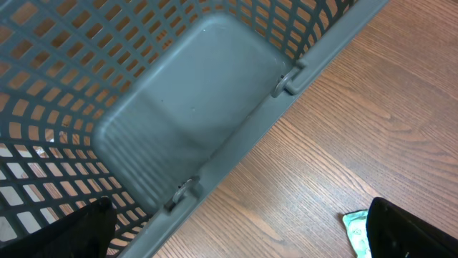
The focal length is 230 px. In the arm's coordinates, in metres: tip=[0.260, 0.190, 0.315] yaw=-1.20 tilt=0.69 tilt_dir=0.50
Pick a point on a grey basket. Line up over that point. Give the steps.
Grey basket: at (150, 85)
Where the gripper would land: (248, 191)
Gap right in the picture ≈ -0.188 m
Gap up in the picture ≈ 0.195 m
Picture right, in the arm's axes = (cos(yaw), sin(yaw)) = (cos(-1.20), sin(-1.20)) = (0.362, -0.932)
Picture up, in the arm's axes = (-sin(yaw), cos(yaw)) = (0.932, 0.362)
Move = gap right × picture right + gap up × picture up = -0.188 × (0.362, -0.932) + 0.195 × (0.932, 0.362) = (0.114, 0.246) m
New position = tip + move = (0.260, 0.190) + (0.114, 0.246) = (0.374, 0.436) m
Length of the move = √(0.114² + 0.246²) = 0.271 m
Already lined up (within 0.02 m)? 0.271 ≥ 0.02, so no
